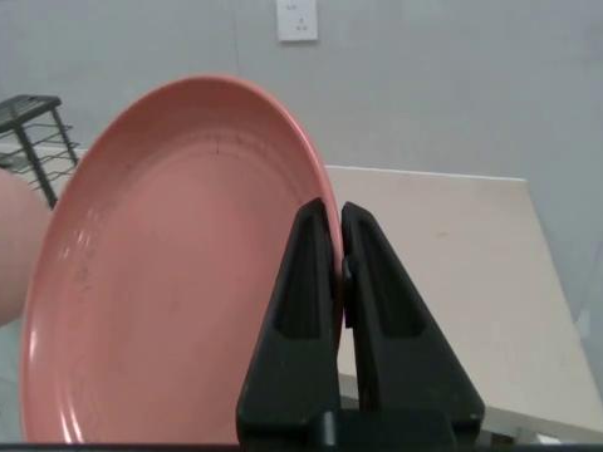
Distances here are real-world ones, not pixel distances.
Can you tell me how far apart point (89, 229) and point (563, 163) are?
858mm

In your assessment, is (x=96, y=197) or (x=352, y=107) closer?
(x=96, y=197)

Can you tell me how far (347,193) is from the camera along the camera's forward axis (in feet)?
2.64

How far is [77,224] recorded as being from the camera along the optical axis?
0.18m

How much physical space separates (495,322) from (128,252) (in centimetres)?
41.4

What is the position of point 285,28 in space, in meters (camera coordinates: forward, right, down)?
(0.841, -0.033, -0.406)

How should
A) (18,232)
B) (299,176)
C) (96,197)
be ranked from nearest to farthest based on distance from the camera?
(299,176) < (96,197) < (18,232)

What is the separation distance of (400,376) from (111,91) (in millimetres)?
1210

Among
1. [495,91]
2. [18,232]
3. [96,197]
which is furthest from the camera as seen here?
[495,91]

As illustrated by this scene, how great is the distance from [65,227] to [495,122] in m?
0.80

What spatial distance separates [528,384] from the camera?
37.6 cm

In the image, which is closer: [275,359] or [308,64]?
[275,359]

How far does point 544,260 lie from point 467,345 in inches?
8.78

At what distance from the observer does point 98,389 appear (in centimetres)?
16.5

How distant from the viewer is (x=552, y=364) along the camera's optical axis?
15.57 inches

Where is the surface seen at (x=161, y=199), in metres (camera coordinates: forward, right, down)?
(0.168, -0.057, -0.011)

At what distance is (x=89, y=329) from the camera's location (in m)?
0.17

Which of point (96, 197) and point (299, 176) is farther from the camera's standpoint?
point (96, 197)

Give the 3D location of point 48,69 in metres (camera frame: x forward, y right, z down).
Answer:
(1.124, -0.691, -0.428)

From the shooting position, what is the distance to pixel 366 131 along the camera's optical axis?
0.89m

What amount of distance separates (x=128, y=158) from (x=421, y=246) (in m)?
0.51

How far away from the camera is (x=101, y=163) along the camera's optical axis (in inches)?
6.70

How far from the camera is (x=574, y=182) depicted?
0.79m
